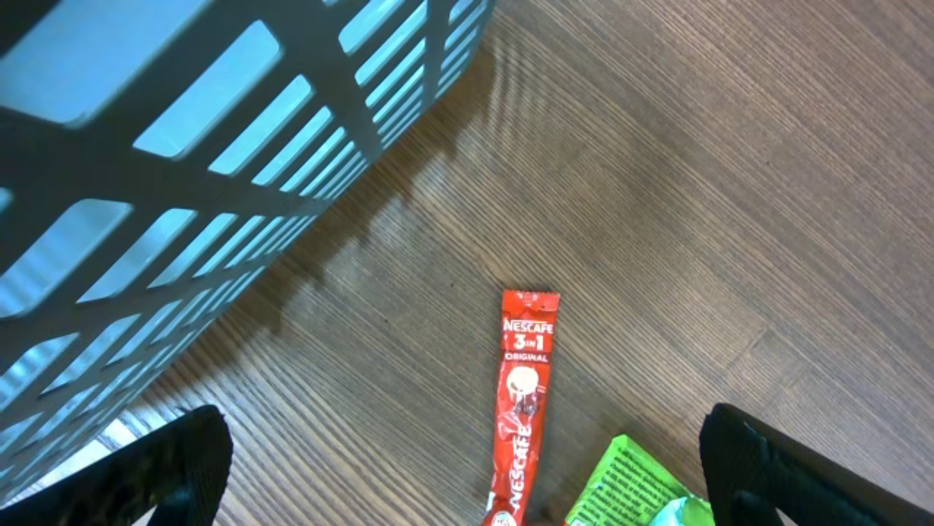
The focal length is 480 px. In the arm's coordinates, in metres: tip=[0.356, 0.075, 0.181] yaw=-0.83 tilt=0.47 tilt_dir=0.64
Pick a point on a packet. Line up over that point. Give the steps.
Packet: at (530, 307)
Spot straight below the gripper: (451, 321)
Gap right in the image ≈ 0.048 m
Gap up in the image ≈ 0.009 m
Image right, in the arm's axes = (cos(yaw), sin(yaw)) = (cos(-0.83), sin(-0.83)) = (0.675, -0.738)
Image up, in the arm's axes = (-sin(yaw), cos(yaw)) = (0.738, 0.675)
Move = gap right × image right + gap up × image up = 0.048 × (0.675, -0.738) + 0.009 × (0.738, 0.675) = (0.039, -0.029) m
New position = tip + move = (0.356, 0.075) + (0.039, -0.029) = (0.395, 0.046) m
Distance to move = √(0.039² + (-0.029)²) = 0.049 m
Lined up to begin with (within 0.02 m)? 0.049 ≥ 0.02, so no
